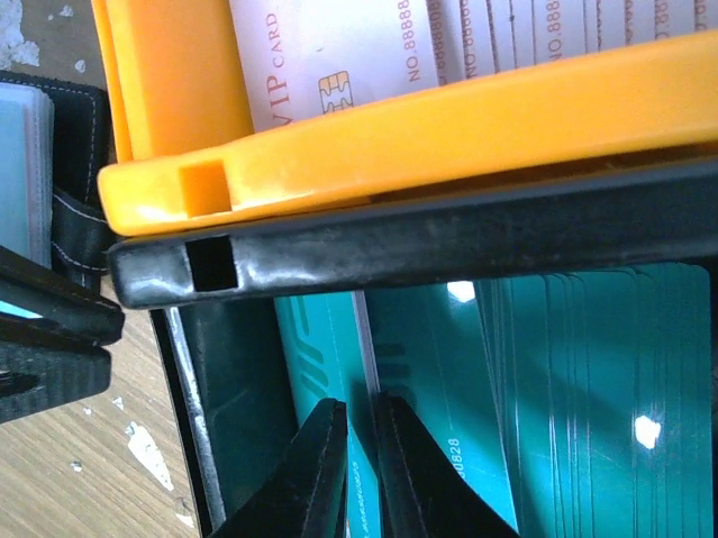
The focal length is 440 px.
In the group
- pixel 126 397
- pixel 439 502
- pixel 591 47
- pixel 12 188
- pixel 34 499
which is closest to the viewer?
pixel 439 502

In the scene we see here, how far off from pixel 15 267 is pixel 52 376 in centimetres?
3.0

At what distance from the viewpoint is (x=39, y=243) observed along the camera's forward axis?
0.492 ft

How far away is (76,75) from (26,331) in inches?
3.89

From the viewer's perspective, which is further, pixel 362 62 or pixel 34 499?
pixel 34 499

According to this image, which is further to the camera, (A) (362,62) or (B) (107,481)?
(B) (107,481)

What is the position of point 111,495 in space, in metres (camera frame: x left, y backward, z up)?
(0.103, -0.182, -0.095)

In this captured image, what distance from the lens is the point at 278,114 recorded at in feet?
0.353

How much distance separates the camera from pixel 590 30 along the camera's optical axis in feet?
0.304

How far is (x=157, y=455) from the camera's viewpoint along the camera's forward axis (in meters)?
0.171

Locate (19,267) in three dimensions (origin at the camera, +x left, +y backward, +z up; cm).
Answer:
(8.8, -11.3, 0.0)

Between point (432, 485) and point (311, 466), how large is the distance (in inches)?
0.70

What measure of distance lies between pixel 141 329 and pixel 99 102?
0.081m

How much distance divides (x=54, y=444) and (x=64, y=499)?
2.6 cm

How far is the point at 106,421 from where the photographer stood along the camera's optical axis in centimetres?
17.6

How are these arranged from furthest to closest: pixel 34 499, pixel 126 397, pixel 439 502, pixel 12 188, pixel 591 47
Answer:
pixel 34 499 > pixel 126 397 > pixel 12 188 > pixel 591 47 > pixel 439 502

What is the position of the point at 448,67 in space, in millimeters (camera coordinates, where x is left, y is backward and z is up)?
(-19, -94, 43)

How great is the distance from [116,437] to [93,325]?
0.251 feet

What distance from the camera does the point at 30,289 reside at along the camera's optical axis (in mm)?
113

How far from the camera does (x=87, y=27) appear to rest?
0.148 meters

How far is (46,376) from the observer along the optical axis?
0.106m

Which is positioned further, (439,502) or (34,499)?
(34,499)

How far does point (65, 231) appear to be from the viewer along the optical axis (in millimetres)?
147
